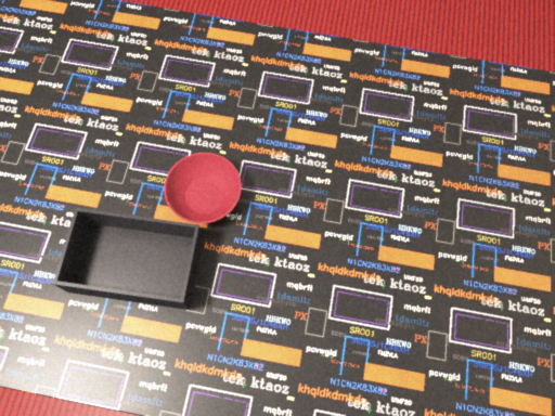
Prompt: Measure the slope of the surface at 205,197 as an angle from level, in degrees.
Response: about 0°

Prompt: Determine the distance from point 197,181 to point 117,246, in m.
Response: about 0.18 m

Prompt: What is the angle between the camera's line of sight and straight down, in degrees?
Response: about 21°

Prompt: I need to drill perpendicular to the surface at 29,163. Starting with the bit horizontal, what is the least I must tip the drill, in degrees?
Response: about 90°

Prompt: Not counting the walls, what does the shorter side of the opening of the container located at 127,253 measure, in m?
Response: about 0.12 m

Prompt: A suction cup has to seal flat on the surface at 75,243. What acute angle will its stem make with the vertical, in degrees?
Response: about 90°

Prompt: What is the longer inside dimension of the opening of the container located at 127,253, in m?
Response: about 0.20 m

